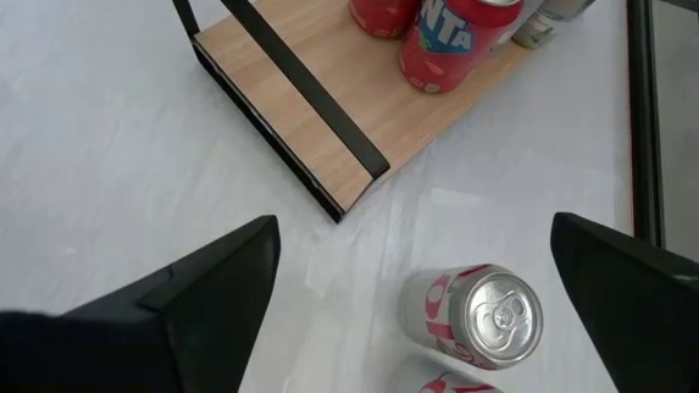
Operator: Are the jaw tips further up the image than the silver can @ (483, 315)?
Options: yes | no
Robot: yes
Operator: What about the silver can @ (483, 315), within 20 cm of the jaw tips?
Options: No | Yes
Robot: Yes
